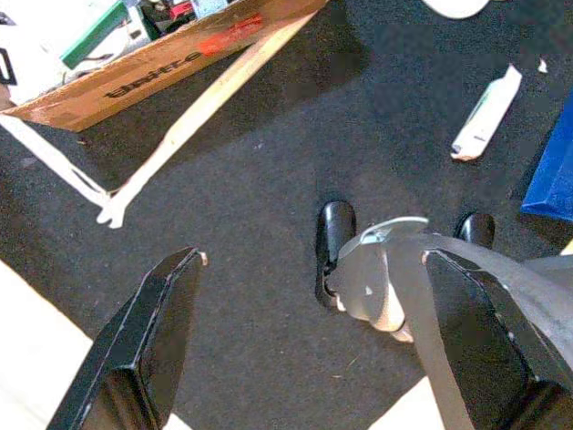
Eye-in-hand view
From the viewpoint of this shot, is the surface at (322, 201) under 130 centimetres away?
Answer: Yes
Does the surface at (125, 102) lie farther from the camera than the surface at (475, 298)?
Answer: Yes
What distance is the surface at (556, 134) from the camera at? Use cm.
Answer: 67.3 centimetres
What's the range from the camera to the surface at (541, 117)? Use cm.
Answer: 67.8 centimetres
distance from the surface at (556, 134) to the surface at (475, 298)? Use cm.
Answer: 76.2 centimetres
How far away from the viewer does the surface at (423, 41) sit? Use cm.
Answer: 64.9 centimetres
How far is the surface at (26, 64) away from the surface at (541, 117)? Use cm.
Answer: 84.5 centimetres
